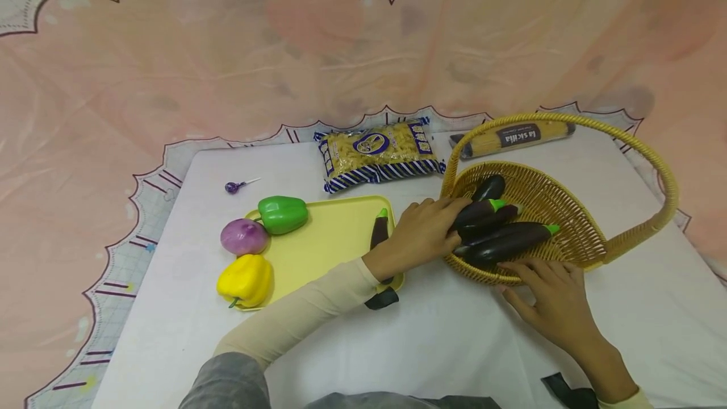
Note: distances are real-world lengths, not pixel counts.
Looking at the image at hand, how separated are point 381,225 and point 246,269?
0.805 ft

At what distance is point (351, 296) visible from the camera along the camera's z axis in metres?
0.327

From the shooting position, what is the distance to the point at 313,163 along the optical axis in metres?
0.655

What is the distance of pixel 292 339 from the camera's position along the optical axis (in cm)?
32.6

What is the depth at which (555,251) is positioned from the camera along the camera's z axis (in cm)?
48.0

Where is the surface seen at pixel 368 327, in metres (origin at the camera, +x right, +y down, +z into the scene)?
(-0.003, 0.222, 0.446)

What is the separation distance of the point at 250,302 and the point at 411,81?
1.773 ft

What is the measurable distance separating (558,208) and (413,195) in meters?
0.270

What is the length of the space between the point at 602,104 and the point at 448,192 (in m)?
0.454

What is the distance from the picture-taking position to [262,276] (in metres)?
0.448

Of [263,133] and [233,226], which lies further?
[263,133]

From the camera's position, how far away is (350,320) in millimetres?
449

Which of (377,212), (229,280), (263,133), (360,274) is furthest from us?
(263,133)

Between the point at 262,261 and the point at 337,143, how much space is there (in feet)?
1.028

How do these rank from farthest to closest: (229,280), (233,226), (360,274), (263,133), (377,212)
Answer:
(263,133)
(377,212)
(233,226)
(229,280)
(360,274)

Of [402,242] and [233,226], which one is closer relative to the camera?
[402,242]

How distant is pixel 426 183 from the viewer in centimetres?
59.1

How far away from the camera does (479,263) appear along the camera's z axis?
46.3cm

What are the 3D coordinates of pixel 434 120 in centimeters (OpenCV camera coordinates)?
(15.2, -22.3, 65.1)

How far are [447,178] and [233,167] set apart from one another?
0.502 meters

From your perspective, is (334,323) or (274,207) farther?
(274,207)

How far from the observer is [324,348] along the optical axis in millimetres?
437

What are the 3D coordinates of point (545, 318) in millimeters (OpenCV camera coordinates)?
(226, 163, 352)
